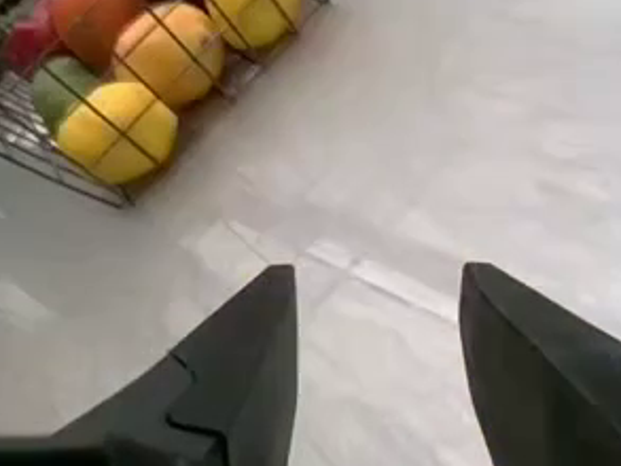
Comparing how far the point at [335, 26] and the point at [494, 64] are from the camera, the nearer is the point at [494, 64].
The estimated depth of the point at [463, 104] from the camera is 27 cm.
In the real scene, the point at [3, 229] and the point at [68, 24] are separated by 14 cm, point to point.
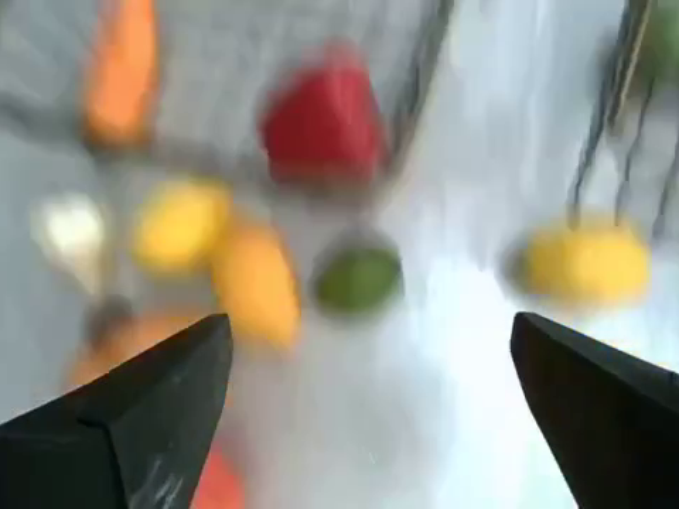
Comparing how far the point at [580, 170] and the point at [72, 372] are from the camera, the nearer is the point at [72, 372].
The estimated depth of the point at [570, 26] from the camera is 33 cm.
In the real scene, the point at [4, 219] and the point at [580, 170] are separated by 40 cm, point to point.
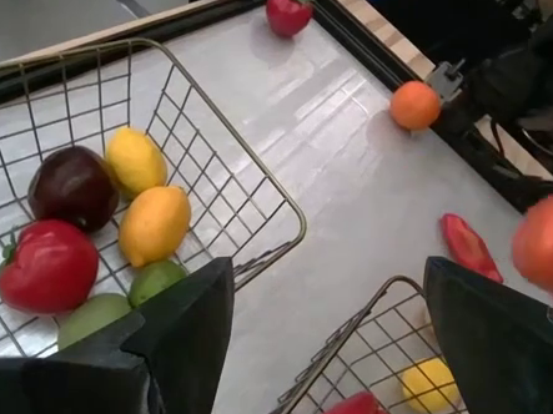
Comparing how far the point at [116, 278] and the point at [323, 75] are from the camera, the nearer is the point at [116, 278].
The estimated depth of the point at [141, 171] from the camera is 38 cm.
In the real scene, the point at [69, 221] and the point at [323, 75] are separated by 46 cm, point to point.
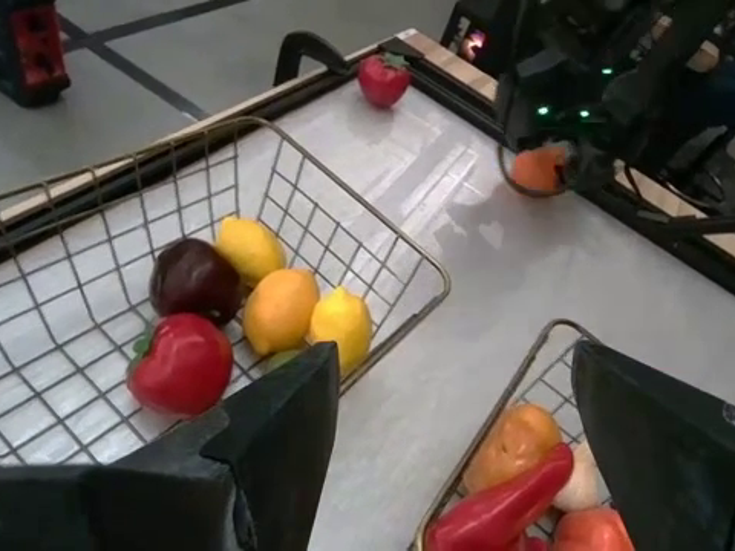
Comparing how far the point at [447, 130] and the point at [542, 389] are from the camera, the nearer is the point at [542, 389].
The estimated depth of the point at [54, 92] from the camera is 183 cm.
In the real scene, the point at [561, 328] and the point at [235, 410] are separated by 54 cm, point to point.
